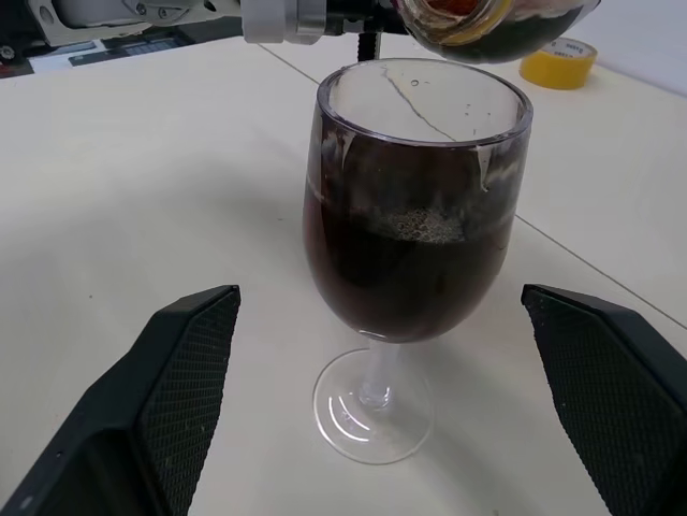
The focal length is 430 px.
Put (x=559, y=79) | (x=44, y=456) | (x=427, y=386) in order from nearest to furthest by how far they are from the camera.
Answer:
(x=44, y=456), (x=427, y=386), (x=559, y=79)

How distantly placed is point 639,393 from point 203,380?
0.073m

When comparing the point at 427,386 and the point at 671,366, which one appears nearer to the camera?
the point at 671,366

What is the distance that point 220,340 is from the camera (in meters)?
0.089

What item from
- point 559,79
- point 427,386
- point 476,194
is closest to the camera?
point 476,194

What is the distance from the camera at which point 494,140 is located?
0.352ft

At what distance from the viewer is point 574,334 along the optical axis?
0.082m

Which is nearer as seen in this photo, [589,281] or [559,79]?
[589,281]

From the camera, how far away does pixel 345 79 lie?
0.133 m

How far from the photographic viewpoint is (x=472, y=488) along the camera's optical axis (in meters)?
0.202

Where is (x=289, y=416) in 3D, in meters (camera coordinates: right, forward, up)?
(-0.026, 0.223, -0.083)

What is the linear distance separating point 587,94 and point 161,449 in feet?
2.020

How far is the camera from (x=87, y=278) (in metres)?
0.283

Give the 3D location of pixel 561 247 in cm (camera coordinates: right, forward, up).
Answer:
(17.2, 32.2, 0.9)

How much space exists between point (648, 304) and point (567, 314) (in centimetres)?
26.4

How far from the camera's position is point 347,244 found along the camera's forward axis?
0.127m

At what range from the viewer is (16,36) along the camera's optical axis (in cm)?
21.5

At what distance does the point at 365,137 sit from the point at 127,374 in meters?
0.077

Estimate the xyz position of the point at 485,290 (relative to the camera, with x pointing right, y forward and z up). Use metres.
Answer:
(0.051, 0.145, -0.011)

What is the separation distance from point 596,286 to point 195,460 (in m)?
0.304

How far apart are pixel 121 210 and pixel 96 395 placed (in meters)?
0.309

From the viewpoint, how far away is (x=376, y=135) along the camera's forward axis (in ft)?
0.350

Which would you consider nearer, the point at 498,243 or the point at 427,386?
the point at 498,243
